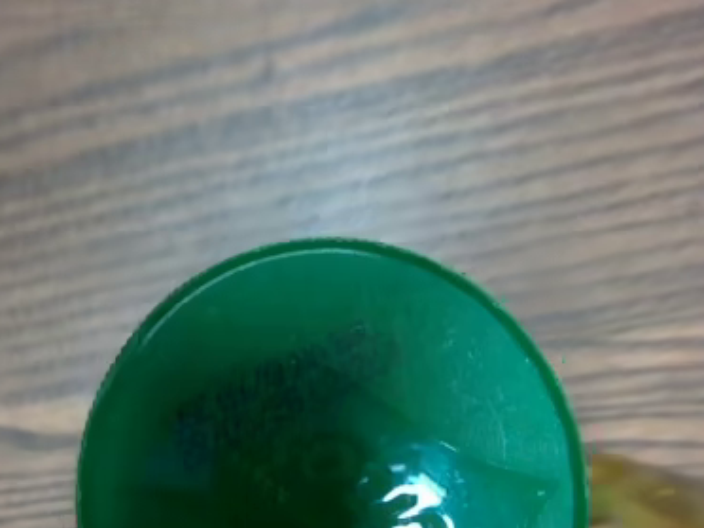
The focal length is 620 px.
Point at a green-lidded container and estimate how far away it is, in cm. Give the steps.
Position in the image: (334, 498)
Opposite edges: (80, 459), (581, 459)
Size in pixels = 581 - 80 = 501 px
True size ≈ 6.7 cm
Distance = focal length * true size / size in pixels = 620 * 6.7 / 501 = 8.3 cm
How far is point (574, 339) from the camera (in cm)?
20.9
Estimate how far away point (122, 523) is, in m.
0.08
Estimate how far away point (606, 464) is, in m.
0.21
